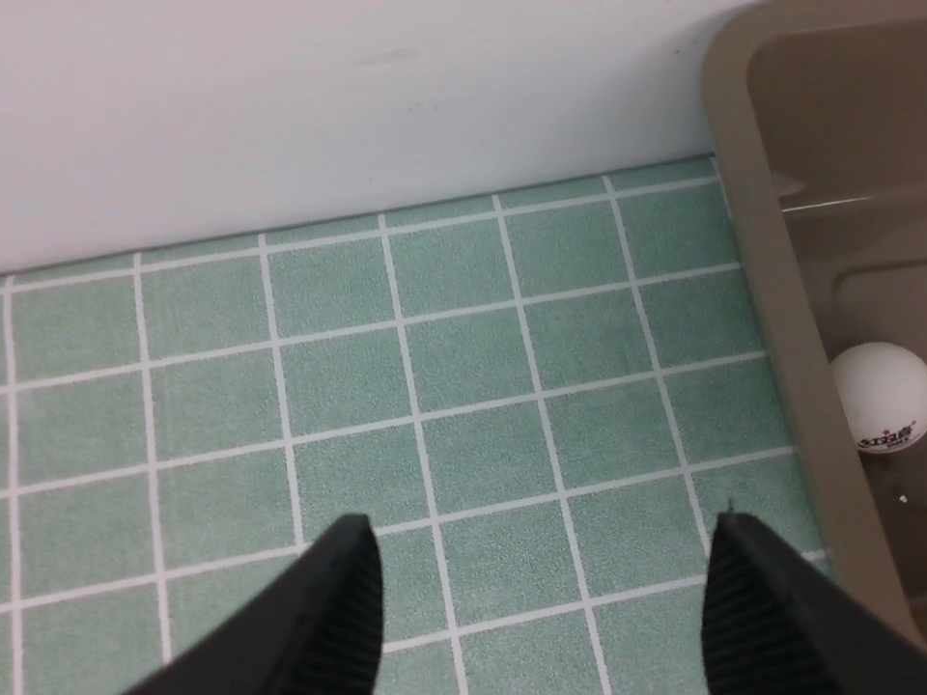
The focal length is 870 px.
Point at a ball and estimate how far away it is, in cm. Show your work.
Pixel: (884, 379)
Edge pixels: (872, 343), (906, 447)
Apparent size = √((906 - 872)² + (447 - 343)²) = 109 px
Physical size ≈ 4.0 cm
Distance = focal length × physical size / apparent size = 870 × 4.0 / 109 = 31.9 cm
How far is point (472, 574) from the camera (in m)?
0.31
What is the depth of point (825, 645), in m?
0.08
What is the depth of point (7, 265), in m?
0.35
